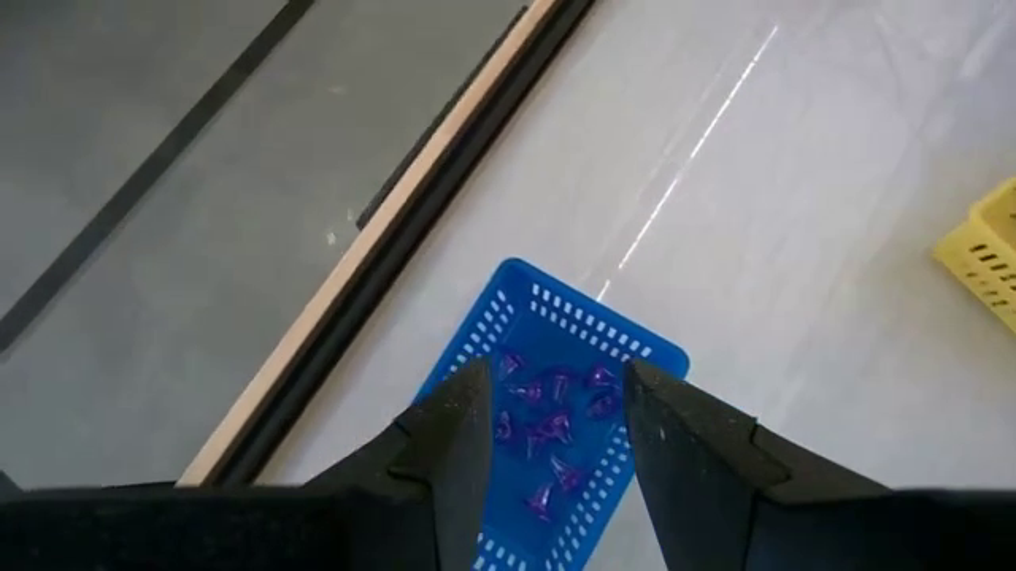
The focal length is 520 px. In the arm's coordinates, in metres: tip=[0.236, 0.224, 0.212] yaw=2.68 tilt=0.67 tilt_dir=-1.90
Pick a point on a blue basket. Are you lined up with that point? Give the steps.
Blue basket: pixel (534, 318)
Spot straight below the gripper: (568, 430)
Gap right in the image ≈ -0.020 m
Gap up in the image ≈ 0.068 m
Image right, in the arm's axes = (cos(yaw), sin(yaw)) = (cos(2.68), sin(2.68)) = (-0.895, 0.445)
Image up, in the arm's axes = (-sin(yaw), cos(yaw)) = (-0.445, -0.895)
Move = gap right * image right + gap up * image up = -0.020 * (-0.895, 0.445) + 0.068 * (-0.445, -0.895) = (-0.012, -0.070) m
Goal = tip + move = (0.236, 0.224) + (-0.012, -0.070) = (0.224, 0.154) m
Distance to move = sqrt((-0.012)^2 + (-0.070)^2) = 0.071 m
Lined up (within 0.02 m)? 0.071 >= 0.02, so no
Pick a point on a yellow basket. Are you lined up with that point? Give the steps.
Yellow basket: pixel (975, 251)
Spot straight below the gripper: (568, 430)
Gap right in the image ≈ 0.230 m
Gap up in the image ≈ 0.092 m
Image right, in the arm's axes = (cos(yaw), sin(yaw)) = (cos(2.68), sin(2.68)) = (-0.895, 0.445)
Image up, in the arm's axes = (-sin(yaw), cos(yaw)) = (-0.445, -0.895)
Move = gap right * image right + gap up * image up = 0.230 * (-0.895, 0.445) + 0.092 * (-0.445, -0.895) = (-0.247, 0.020) m
Goal = tip + move = (0.236, 0.224) + (-0.247, 0.020) = (-0.011, 0.244) m
Distance to move = sqrt((-0.247)^2 + 0.020^2) = 0.248 m
Lined up (within 0.02 m)? 0.248 >= 0.02, so no
